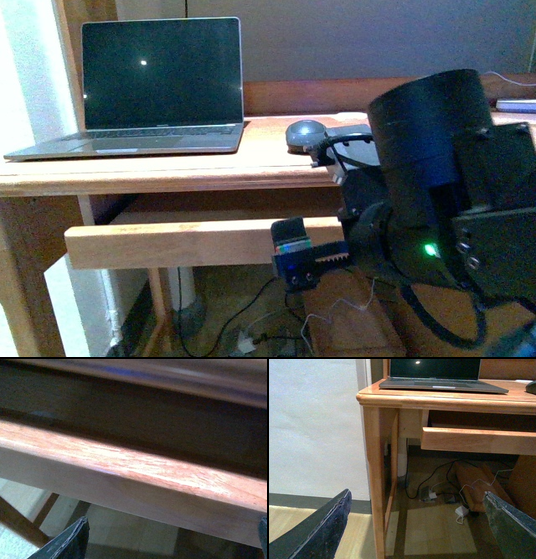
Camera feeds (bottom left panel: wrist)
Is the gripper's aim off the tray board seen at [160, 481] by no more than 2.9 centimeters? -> yes
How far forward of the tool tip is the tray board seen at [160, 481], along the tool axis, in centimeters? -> 1.4 centimeters
